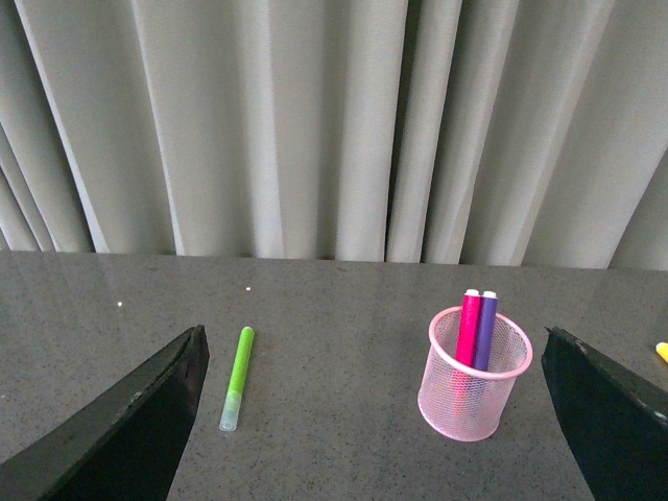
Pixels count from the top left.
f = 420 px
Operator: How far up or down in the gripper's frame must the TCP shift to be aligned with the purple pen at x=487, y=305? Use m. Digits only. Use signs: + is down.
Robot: 0.148
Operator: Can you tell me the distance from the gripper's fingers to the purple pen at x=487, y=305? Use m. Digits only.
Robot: 0.289
